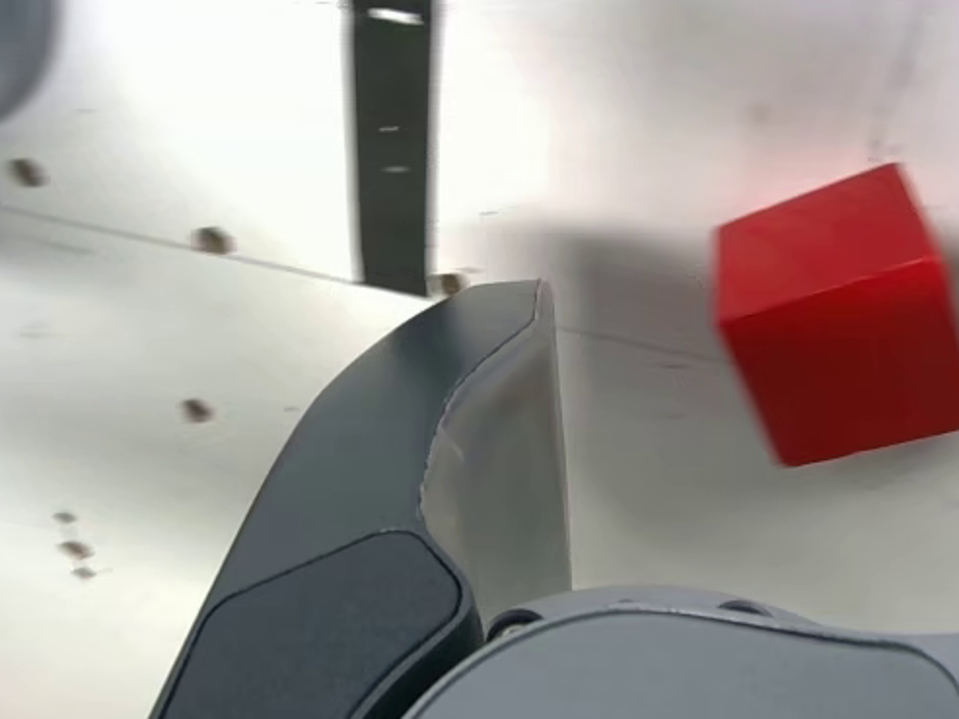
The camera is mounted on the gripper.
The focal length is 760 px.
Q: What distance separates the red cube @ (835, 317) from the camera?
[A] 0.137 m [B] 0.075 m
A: [A] 0.137 m
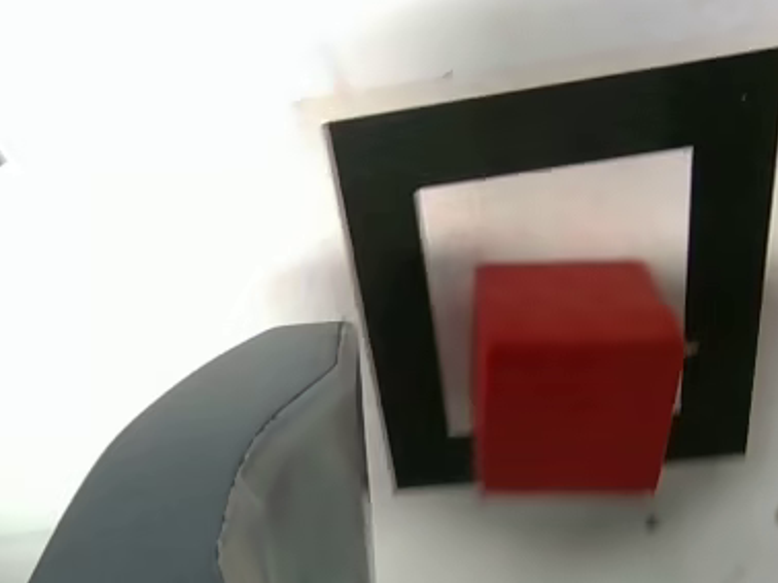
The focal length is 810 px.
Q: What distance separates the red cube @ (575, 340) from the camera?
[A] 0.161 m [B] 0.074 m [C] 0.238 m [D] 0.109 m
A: [A] 0.161 m
